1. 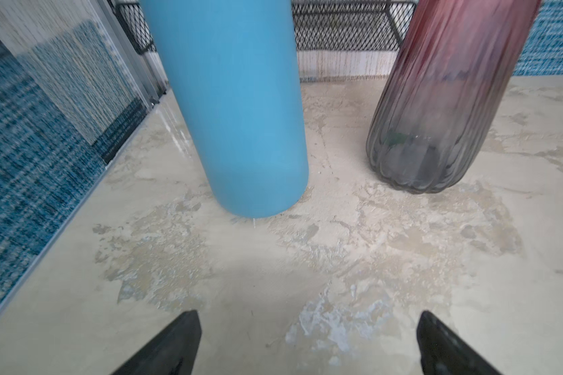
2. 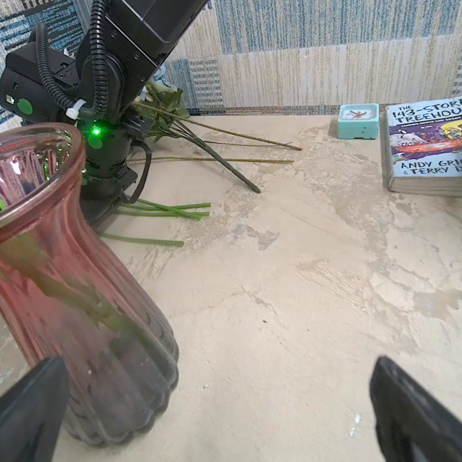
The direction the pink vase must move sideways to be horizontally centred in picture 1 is left.
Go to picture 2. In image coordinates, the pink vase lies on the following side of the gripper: left.
